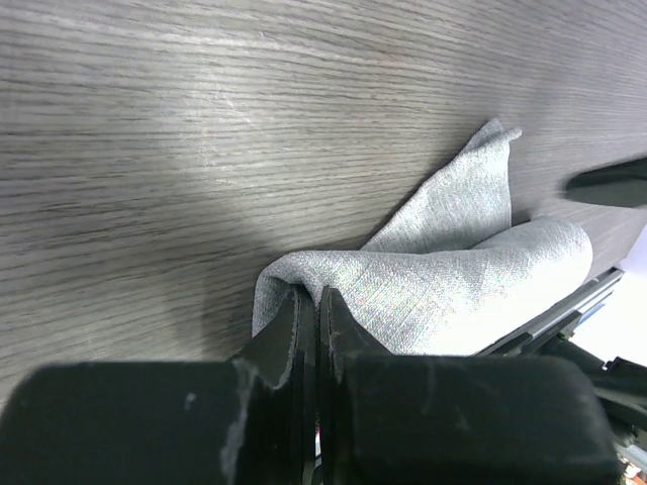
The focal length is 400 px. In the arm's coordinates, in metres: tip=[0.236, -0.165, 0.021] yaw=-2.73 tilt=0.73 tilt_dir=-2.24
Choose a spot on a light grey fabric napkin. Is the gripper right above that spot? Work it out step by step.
Light grey fabric napkin: pixel (448, 278)
Going straight down, the gripper lands at: (298, 279)
Offset right in the image ≈ 0.059 m
Offset up in the image ≈ -0.009 m
Image right, in the arm's axes = (cos(yaw), sin(yaw)) = (cos(-2.73), sin(-2.73)) = (-0.916, -0.400)
Image up, in the arm's axes = (-sin(yaw), cos(yaw)) = (0.400, -0.916)
Move = offset right × image right + offset up × image up = 0.059 × (-0.916, -0.400) + (-0.009) × (0.400, -0.916) = (-0.058, -0.015) m
Target = tip + move = (0.236, -0.165) + (-0.058, -0.015) = (0.178, -0.180) m
Length of the move = √((-0.058)² + (-0.015)²) = 0.060 m
Lined up (within 0.02 m)? 0.060 ≥ 0.02, so no
